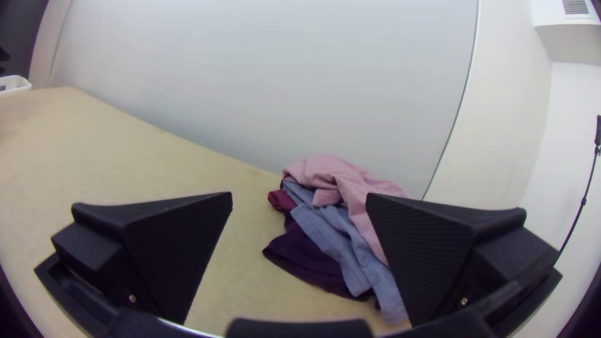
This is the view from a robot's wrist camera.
| true distance point x=210, y=34 to point x=347, y=86 (cm) | 43.1 |
| point x=210, y=34 distance to camera (cm) | 53.1 |
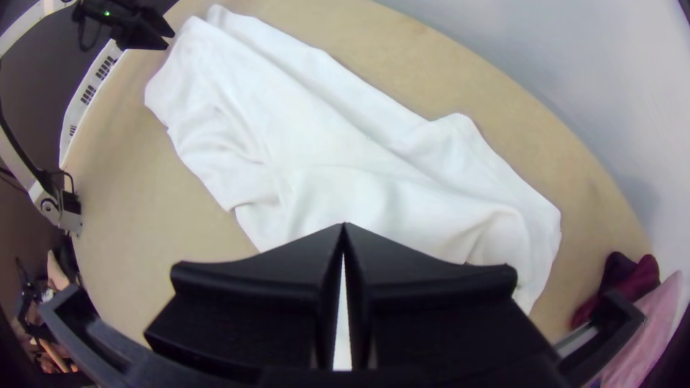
| true distance point x=322, y=193 to point x=401, y=330 (cm) | 16.1 |
| point x=309, y=43 distance to camera (cm) | 28.1 |
